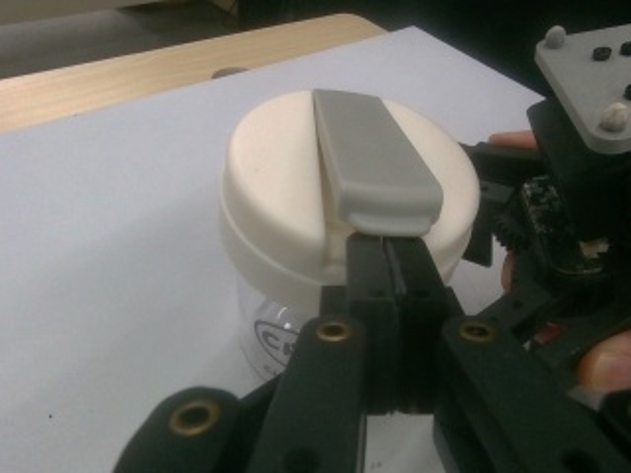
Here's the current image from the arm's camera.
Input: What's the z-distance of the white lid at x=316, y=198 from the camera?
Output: about 10.6 cm
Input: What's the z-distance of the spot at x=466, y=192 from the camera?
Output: about 12.6 cm
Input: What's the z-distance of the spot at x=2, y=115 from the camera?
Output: about 33.0 cm
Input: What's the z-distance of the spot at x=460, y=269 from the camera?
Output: about 26.2 cm
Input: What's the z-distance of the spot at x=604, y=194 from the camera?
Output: about 10.3 cm
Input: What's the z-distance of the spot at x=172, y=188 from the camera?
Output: about 27.4 cm
